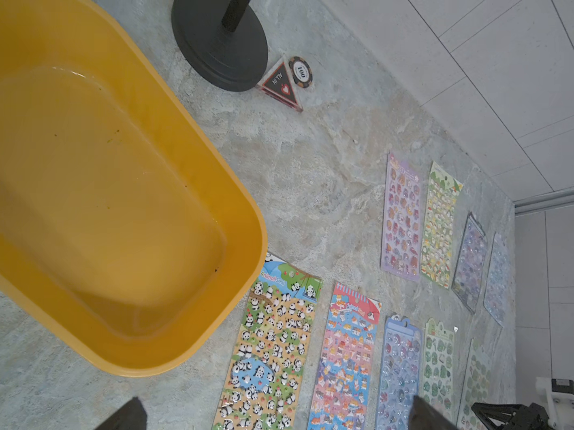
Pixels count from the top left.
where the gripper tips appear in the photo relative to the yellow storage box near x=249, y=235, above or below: Below
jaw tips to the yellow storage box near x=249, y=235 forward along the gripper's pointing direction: 17.6cm
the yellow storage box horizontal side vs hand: Left
